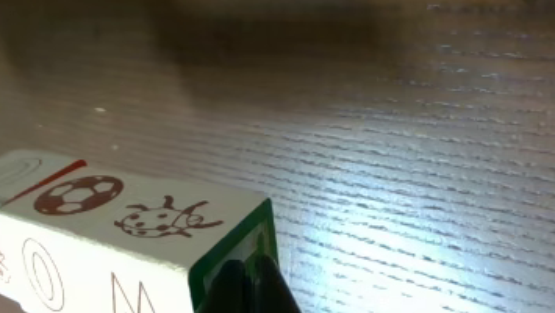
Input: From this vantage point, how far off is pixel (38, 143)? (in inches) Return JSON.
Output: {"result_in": 9.7}
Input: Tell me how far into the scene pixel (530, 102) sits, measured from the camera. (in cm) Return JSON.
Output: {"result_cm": 15.0}
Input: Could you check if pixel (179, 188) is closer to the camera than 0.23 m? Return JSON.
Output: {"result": true}
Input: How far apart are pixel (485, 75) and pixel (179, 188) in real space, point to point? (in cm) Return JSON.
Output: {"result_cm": 9.6}
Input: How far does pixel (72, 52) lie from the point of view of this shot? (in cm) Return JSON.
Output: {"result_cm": 22.2}
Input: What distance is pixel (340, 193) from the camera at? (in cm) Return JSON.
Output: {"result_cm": 18.2}
